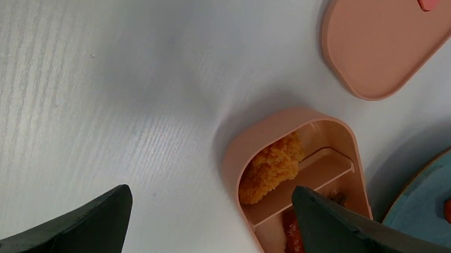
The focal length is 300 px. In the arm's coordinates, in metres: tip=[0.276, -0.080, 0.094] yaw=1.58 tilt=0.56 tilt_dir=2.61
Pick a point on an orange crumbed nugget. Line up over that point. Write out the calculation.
Orange crumbed nugget: at (273, 166)
Going straight down, the gripper lands at: (180, 139)
Offset right in the picture: about 0.059 m
Offset up in the picture: about -0.014 m
Picture right, in the arm's axes = (cos(yaw), sin(yaw)) = (cos(1.58), sin(1.58)) = (-0.009, 1.000)
Picture up, in the arm's axes = (-sin(yaw), cos(yaw)) = (-1.000, -0.009)
Move = offset right * picture right + offset up * picture up = 0.059 * (-0.009, 1.000) + (-0.014) * (-1.000, -0.009) = (0.013, 0.059) m
New position = tip + move = (0.276, -0.080) + (0.013, 0.059) = (0.289, -0.021) m
Distance to move = sqrt(0.013^2 + 0.059^2) = 0.060 m
Lined up to begin with (within 0.02 m)? 0.060 >= 0.02, so no
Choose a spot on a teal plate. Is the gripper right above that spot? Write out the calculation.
Teal plate: at (414, 214)
Going straight down, the gripper lands at: (180, 139)
Offset right in the picture: about 0.262 m
Offset up in the picture: about -0.112 m
Picture right, in the arm's axes = (cos(yaw), sin(yaw)) = (cos(1.58), sin(1.58)) = (-0.009, 1.000)
Picture up, in the arm's axes = (-sin(yaw), cos(yaw)) = (-1.000, -0.009)
Move = offset right * picture right + offset up * picture up = 0.262 * (-0.009, 1.000) + (-0.112) * (-1.000, -0.009) = (0.110, 0.263) m
New position = tip + move = (0.276, -0.080) + (0.110, 0.263) = (0.386, 0.183) m
Distance to move = sqrt(0.110^2 + 0.263^2) = 0.285 m
Lined up (within 0.02 m)? 0.285 >= 0.02, so no
